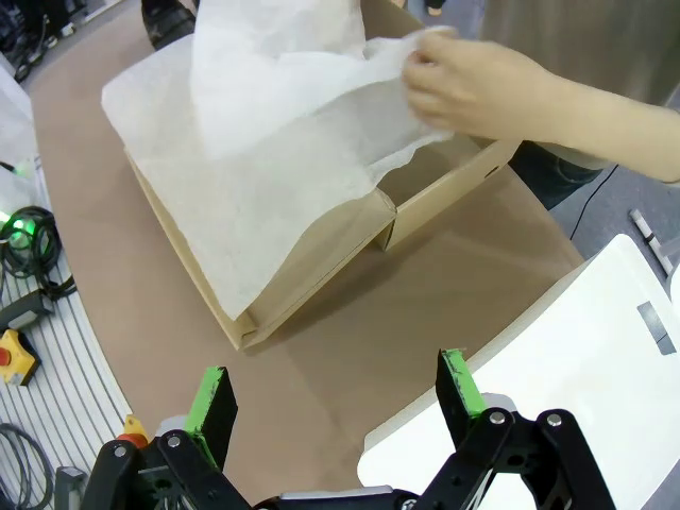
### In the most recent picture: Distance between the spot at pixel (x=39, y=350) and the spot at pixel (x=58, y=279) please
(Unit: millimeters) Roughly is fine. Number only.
142

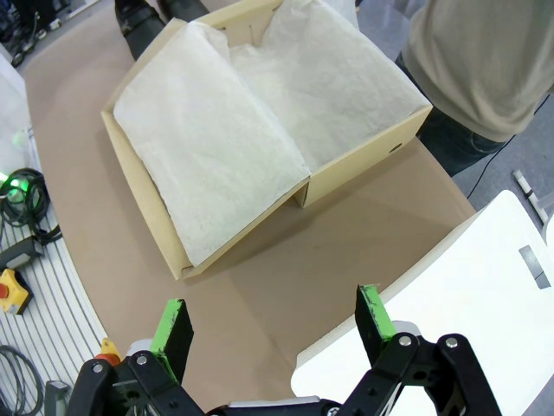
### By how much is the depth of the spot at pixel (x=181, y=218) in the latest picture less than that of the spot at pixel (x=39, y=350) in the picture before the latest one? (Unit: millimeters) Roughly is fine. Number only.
111

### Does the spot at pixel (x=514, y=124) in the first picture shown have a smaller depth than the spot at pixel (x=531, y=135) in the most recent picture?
Yes

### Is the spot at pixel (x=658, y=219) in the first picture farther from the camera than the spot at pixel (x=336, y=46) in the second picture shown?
Yes

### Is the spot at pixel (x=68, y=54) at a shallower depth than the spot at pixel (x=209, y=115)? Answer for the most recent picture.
No

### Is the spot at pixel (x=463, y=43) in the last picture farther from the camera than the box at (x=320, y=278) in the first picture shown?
Yes

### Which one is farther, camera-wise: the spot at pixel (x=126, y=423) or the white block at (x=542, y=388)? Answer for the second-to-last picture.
spot at pixel (x=126, y=423)

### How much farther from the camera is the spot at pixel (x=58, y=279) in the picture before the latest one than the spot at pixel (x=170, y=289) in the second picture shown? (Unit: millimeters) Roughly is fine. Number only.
171

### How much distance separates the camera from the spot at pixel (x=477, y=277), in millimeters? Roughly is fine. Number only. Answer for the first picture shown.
449

